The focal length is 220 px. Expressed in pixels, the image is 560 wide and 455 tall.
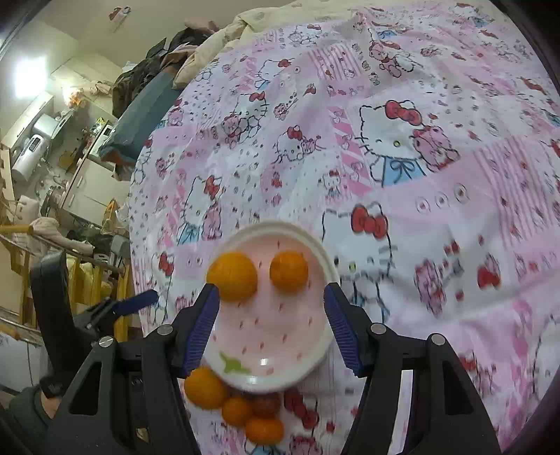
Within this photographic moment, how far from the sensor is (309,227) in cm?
24.2

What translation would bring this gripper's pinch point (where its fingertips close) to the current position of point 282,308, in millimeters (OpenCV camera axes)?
(11, 48, 103)

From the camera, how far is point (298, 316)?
8.54 inches

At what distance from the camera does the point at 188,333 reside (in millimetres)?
74

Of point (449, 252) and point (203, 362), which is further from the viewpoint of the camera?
point (203, 362)

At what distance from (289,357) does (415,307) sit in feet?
0.438

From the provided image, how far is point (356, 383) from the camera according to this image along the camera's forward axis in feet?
0.486

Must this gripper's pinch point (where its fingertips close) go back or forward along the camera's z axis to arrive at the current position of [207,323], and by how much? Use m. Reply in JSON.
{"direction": "back", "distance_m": 0.036}

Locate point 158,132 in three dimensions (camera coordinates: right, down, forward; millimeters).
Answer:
(-282, -250, 445)

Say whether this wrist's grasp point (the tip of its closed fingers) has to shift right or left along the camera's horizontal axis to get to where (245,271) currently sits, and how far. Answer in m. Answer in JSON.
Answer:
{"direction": "left", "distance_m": 0.029}

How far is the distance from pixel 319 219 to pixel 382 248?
7.9cm

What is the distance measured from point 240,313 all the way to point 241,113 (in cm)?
35.1

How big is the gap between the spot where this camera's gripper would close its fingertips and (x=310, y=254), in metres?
0.101

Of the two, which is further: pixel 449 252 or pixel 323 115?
pixel 323 115

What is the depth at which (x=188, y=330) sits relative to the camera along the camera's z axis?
76mm

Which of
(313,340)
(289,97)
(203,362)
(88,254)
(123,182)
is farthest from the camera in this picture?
(123,182)

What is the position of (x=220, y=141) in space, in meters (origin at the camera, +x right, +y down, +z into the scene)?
(-0.099, -0.178, 0.389)

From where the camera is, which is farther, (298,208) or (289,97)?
(289,97)

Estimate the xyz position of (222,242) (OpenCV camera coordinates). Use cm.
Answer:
(-7.0, 1.3, 30.9)

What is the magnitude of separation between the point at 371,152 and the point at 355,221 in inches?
3.58

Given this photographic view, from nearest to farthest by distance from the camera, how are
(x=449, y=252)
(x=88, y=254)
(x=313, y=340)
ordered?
(x=449, y=252) < (x=313, y=340) < (x=88, y=254)

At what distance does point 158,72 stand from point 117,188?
2064 mm

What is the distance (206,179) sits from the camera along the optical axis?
1.243 feet

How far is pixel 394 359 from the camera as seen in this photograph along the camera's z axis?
2.20 inches

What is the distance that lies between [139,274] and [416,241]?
1.729 ft

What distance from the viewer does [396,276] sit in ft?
0.544

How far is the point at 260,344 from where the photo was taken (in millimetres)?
226
